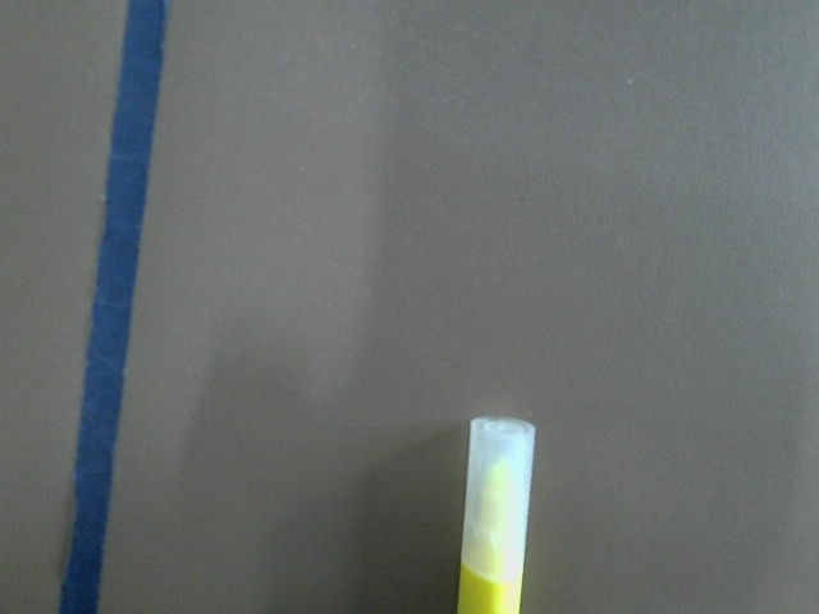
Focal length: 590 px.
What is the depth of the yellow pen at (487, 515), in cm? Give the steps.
True span ≈ 1.5 cm
Edge pixels: (465, 514), (526, 518)
Apparent span = √((526 − 465)² + (518 − 514)²) = 61 px
Distance from the camera = focal length × true span / apparent span = 590 × 1.5 / 61 = 14.5 cm
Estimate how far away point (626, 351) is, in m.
0.151
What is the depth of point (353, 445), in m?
0.153
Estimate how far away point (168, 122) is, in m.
0.145
